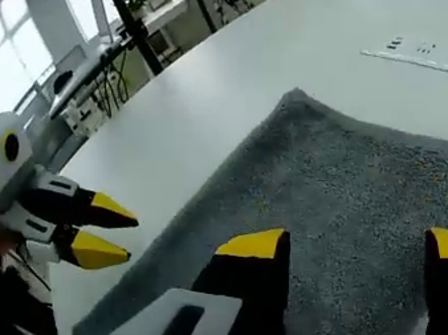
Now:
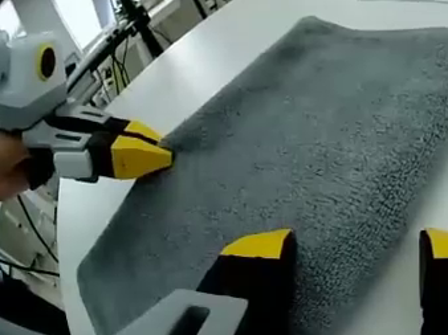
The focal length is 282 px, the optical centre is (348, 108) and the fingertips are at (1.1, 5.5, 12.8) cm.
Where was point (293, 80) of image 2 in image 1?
[273, 182]
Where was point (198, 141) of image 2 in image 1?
[177, 245]
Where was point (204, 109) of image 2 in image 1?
[181, 213]
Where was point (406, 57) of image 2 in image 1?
[404, 170]
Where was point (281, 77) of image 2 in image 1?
[261, 174]
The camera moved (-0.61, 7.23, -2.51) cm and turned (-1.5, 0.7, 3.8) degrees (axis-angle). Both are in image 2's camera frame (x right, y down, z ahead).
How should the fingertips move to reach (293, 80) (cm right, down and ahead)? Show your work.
Match in image 1: (273, 182)
Lens distortion: small
Corrected for the turn = (273, 182) rotated by (1.5, -0.7, -3.8) degrees = (275, 179)
Disparity in y = 179 - 80 = 99 px
Pixels from centre = 179 - 108 = 71 px
Depth = (focal length · move down - pixels from centre · move ahead) / disparity = (282 · 7.23 - 71 · (-2.51)) / 99 = (2038.86 - (-178.21)) / 99 = 2217.07 / 99 = 22.4 cm
Right of the camera = (x - centre x) · depth / focal length = (293 - 348) · 22.4 / 282 = -4.4 cm
Down from the camera = (y - centre y) · depth / focal length = (80 - 108) · 22.4 / 282 = -2.2 cm
From the fingertips = (right, down, depth) - fingertips = (-4.4, -2.2, 22.4) - (1.1, 5.5, 12.8) = (-5.5, -7.7, 9.6) cm
Between the fingers? no
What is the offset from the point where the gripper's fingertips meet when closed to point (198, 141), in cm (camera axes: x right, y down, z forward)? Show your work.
Match in image 1: (177, 245)
Lens distortion: too large to triangulate
Estimated depth ≈ 19.1 cm
Right of the camera ≈ -11.4 cm
Down from the camera ≈ 2.5 cm
From the fingertips = (right, down, depth) - fingertips = (-11.4, 2.5, 19.1) - (1.1, 5.5, 12.8) = (-12.5, -3.0, 6.3) cm
Between the fingers? no
